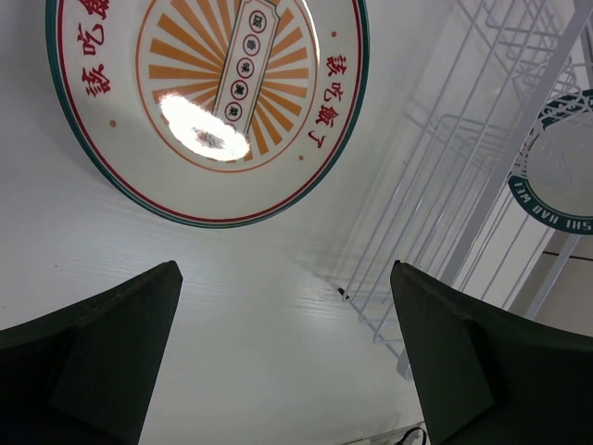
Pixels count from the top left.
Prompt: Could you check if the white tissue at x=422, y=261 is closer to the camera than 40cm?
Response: I can't find the white tissue in this picture.

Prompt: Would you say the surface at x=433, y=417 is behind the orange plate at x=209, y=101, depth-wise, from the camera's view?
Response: no

